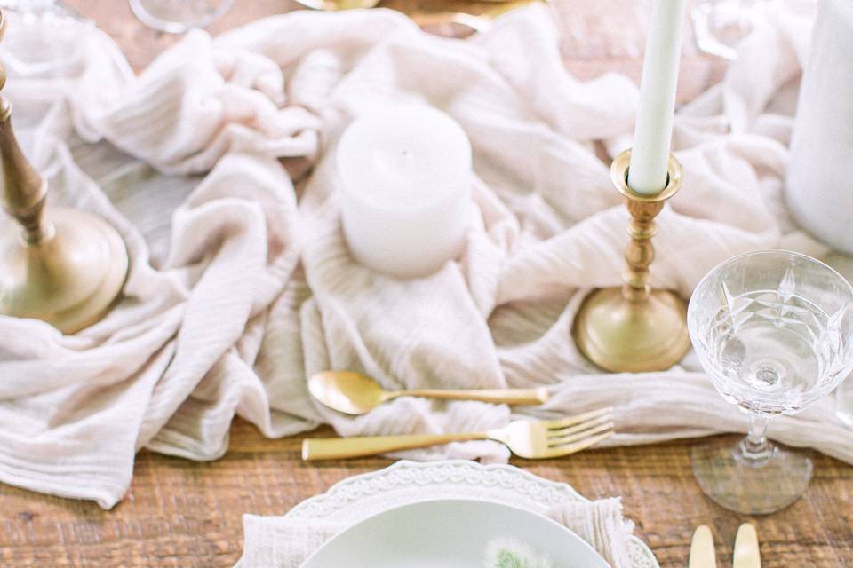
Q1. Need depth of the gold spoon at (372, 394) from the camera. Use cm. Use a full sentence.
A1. The gold spoon at (372, 394) has a depth from the camera of 104.2 centimeters.

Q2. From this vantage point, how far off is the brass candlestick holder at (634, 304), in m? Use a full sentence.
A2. Measured from the camera, the brass candlestick holder at (634, 304) is 1.047 meters away.

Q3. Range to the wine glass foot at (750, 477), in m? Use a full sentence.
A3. The camera is separated from the wine glass foot at (750, 477) by 1.010 meters.

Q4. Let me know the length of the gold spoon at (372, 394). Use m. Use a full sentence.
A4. The estimate for the length of the gold spoon at (372, 394) is 0.142 meters.

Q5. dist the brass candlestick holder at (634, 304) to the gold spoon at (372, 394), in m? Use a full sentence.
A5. The straight-line distance between the brass candlestick holder at (634, 304) and the gold spoon at (372, 394) is 0.164 meters.

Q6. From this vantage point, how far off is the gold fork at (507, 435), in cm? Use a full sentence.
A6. The estimated depth of the gold fork at (507, 435) from the camera is 101.8 centimeters.

